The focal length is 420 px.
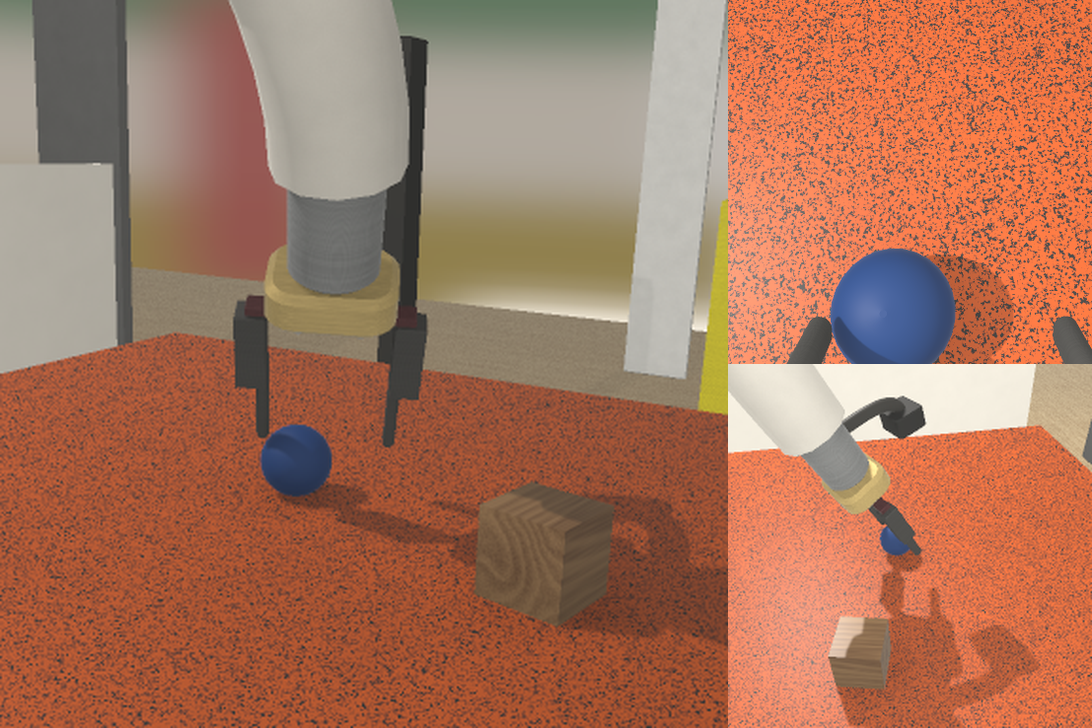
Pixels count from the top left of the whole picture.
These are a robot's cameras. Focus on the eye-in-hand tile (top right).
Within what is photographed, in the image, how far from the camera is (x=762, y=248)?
193mm

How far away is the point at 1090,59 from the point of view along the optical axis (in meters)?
0.199

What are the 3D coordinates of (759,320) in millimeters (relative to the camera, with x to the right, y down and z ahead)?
(-65, 60, 185)

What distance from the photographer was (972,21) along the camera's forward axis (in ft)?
0.695

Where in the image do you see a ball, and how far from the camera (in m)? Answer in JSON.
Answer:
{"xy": [893, 314], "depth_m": 0.135}

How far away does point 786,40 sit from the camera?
22.1 centimetres

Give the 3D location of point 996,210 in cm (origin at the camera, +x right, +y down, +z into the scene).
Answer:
(3.9, 1.3, 18.5)

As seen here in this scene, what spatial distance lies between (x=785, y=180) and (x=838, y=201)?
2.8cm

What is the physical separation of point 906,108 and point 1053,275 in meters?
0.102

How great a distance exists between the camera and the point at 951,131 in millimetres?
197

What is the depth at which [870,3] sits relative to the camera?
221mm

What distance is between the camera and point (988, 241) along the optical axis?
0.182 meters

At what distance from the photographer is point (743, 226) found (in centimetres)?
19.7
